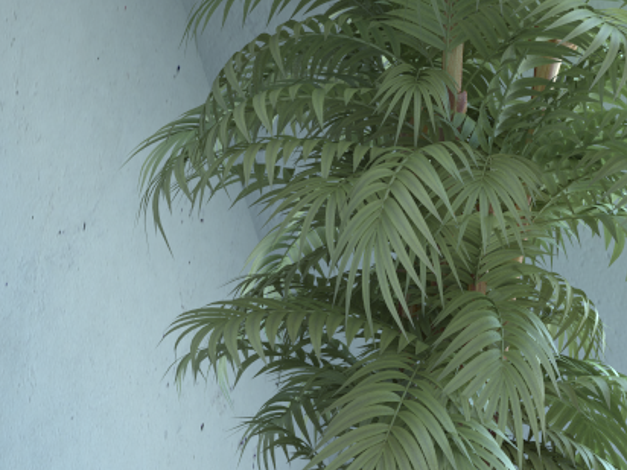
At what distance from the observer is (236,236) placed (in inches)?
127

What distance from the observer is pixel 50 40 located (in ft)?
8.76

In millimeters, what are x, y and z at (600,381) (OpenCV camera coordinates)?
(381, 195, 1805)

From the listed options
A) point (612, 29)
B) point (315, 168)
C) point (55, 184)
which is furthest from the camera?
point (55, 184)

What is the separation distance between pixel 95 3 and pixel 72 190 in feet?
1.28

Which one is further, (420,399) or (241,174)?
(241,174)

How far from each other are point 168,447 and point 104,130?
0.75 metres

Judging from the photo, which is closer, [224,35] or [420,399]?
[420,399]

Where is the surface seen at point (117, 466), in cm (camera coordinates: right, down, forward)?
(-42, 50, 291)

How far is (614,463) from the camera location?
1.97 meters

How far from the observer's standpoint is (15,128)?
2.60 meters

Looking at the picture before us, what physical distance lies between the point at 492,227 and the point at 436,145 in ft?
0.45

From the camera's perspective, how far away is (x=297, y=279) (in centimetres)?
197

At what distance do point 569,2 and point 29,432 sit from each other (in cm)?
159

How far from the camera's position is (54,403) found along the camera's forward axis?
2731 mm

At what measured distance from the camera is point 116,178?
2.85m

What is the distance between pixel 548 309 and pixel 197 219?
1.13m

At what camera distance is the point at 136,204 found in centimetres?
291

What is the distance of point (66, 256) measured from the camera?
2.74 m

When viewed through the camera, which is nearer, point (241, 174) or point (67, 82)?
point (241, 174)

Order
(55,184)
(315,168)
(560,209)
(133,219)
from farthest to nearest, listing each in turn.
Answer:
(133,219), (55,184), (560,209), (315,168)

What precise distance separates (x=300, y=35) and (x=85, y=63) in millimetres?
994

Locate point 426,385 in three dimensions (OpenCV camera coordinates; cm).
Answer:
(13, 18, 157)
